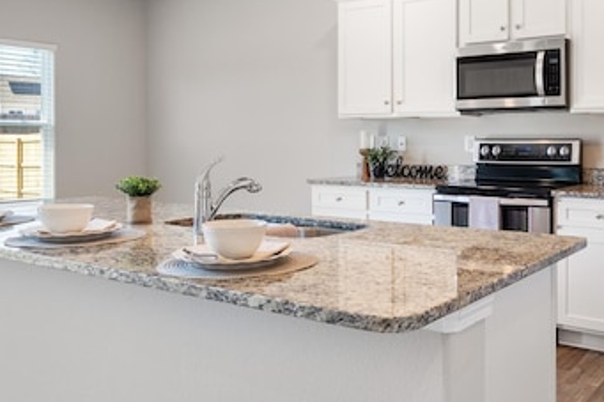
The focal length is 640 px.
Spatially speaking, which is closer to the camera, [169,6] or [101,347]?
[101,347]

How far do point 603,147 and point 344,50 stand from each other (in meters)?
1.96

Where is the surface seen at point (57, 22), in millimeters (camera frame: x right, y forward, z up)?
(-2168, 6062, 1623)

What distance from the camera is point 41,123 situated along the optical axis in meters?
6.08

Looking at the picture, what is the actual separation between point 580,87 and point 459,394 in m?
2.79

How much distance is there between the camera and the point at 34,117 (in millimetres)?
6052

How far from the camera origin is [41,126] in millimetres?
6090

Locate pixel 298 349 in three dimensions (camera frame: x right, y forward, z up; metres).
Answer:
(0.00, 1.55, -0.35)

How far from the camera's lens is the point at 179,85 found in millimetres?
6449

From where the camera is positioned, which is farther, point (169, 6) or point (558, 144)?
point (169, 6)

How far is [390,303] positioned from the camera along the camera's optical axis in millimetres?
1173

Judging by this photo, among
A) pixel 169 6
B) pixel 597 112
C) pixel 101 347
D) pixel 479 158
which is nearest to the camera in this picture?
pixel 101 347

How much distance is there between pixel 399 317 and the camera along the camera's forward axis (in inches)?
42.6

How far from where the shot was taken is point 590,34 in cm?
348

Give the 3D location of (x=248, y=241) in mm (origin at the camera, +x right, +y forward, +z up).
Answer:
(-115, 1508, -90)

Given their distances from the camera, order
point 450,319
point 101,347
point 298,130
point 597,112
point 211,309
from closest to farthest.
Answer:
point 450,319 < point 211,309 < point 101,347 < point 597,112 < point 298,130

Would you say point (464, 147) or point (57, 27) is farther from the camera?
point (57, 27)

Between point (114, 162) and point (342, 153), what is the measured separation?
8.34ft

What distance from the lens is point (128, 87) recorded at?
262 inches

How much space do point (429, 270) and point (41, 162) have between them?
17.5 ft

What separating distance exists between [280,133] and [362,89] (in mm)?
1199

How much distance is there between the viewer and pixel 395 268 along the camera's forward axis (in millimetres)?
1501

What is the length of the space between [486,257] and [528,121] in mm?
2795
